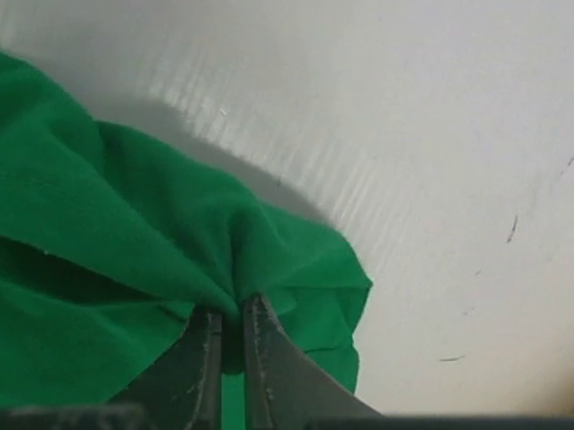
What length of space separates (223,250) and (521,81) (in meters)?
0.153

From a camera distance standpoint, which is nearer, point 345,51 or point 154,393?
point 154,393

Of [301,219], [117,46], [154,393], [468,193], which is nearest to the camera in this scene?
[154,393]

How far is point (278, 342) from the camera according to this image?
4.10 inches

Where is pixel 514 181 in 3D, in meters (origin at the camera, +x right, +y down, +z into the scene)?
(0.100, -0.014, 0.257)

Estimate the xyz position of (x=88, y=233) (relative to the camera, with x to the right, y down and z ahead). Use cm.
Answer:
(-5.6, 0.5, 15.4)

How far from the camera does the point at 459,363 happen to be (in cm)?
28.4

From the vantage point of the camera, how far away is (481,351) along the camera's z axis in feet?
0.941

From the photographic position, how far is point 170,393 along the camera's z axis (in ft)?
0.263

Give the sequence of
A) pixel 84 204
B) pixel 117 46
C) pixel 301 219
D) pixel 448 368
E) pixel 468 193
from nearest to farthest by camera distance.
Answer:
pixel 84 204
pixel 117 46
pixel 301 219
pixel 468 193
pixel 448 368

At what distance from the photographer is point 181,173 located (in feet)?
0.558

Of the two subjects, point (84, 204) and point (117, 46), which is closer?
point (84, 204)

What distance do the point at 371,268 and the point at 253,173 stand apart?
0.071 m

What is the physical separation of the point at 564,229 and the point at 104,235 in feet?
0.725

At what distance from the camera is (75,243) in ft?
0.502

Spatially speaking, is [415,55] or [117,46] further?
[415,55]

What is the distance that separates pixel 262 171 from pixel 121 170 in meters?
0.058

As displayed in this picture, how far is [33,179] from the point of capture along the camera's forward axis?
0.150m

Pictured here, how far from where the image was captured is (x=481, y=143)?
243 mm

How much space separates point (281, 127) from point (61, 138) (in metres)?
0.081

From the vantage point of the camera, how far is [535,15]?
0.760 ft

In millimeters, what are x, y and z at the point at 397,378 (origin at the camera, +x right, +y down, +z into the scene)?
(53, 79, 273)

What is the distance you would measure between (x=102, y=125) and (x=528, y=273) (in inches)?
8.36
